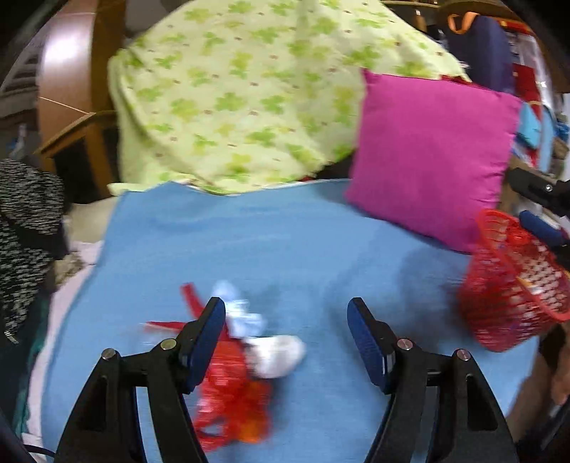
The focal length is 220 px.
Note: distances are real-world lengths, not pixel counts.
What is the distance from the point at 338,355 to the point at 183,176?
0.741 meters

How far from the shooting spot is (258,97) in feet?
2.562

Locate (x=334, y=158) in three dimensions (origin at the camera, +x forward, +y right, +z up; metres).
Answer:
(0.821, 0.201, 0.348)

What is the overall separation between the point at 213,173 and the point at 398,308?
739mm

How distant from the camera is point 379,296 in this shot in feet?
0.998

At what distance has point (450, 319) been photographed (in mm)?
248

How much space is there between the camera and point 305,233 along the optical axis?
455mm

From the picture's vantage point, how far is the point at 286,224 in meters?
0.487

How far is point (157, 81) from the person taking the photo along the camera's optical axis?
636 mm

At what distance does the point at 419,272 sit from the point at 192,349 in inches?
15.08

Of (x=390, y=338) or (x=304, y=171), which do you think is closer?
(x=390, y=338)

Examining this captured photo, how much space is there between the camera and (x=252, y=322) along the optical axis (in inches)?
9.83

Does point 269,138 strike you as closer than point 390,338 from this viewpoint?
No

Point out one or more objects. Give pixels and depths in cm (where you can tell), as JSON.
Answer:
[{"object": "black-and-white garment", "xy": [24, 220]}, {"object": "pink cushion", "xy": [428, 153], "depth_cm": 32.3}, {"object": "crumpled white tissue", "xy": [275, 352], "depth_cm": 20.2}, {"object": "green clover-print blanket", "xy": [232, 100], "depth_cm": 76.6}, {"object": "pale blue scrap", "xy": [239, 313], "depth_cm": 25.0}, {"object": "red mesh basket", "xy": [499, 320]}]

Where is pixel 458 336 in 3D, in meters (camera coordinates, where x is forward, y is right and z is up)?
(0.222, 0.252, -0.133)

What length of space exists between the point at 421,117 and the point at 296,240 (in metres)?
0.363

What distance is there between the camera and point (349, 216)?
508mm

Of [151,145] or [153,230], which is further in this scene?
[151,145]
